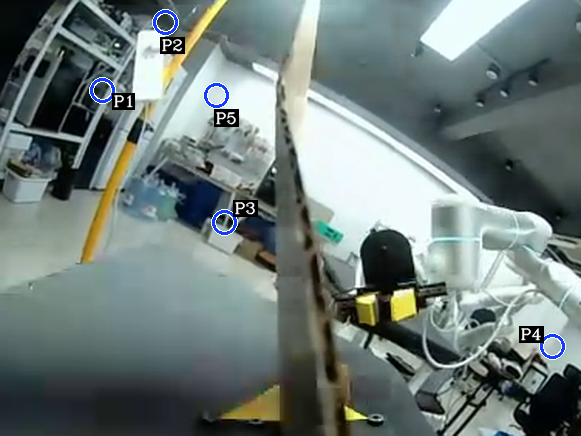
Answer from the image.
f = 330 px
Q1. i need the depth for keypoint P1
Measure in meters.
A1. 2.98 m

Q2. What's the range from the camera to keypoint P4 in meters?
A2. 4.10 m

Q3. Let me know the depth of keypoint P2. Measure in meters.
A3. 4.07 m

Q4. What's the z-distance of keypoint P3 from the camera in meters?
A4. 4.43 m

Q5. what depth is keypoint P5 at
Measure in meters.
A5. 4.88 m

